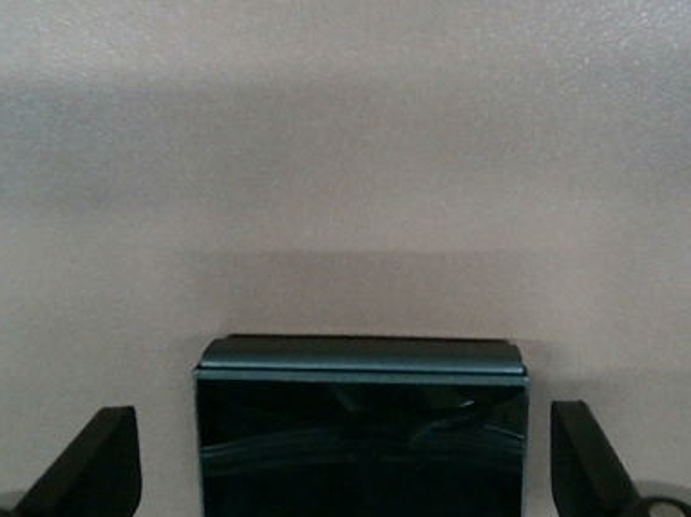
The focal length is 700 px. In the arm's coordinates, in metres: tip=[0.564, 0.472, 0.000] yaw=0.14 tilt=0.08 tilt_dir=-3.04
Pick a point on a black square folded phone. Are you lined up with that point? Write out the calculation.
Black square folded phone: at (364, 478)
Going straight down, the gripper lands at: (345, 416)
Error right in the image ≈ 0.006 m
Error up in the image ≈ -0.006 m
Image right, in the arm's axes = (cos(yaw), sin(yaw)) = (cos(0.14), sin(0.14)) = (0.990, 0.140)
Image up, in the arm's axes = (-sin(yaw), cos(yaw)) = (-0.140, 0.990)
Move = error right × image right + error up × image up = 0.006 × (0.990, 0.140) + (-0.006) × (-0.140, 0.990) = (0.007, -0.005) m
New position = tip + move = (0.564, 0.472) + (0.007, -0.005) = (0.571, 0.467) m
Distance to move = √(0.007² + (-0.005)²) = 0.009 m
Lined up (within 0.02 m)? 0.009 < 0.02, so yes
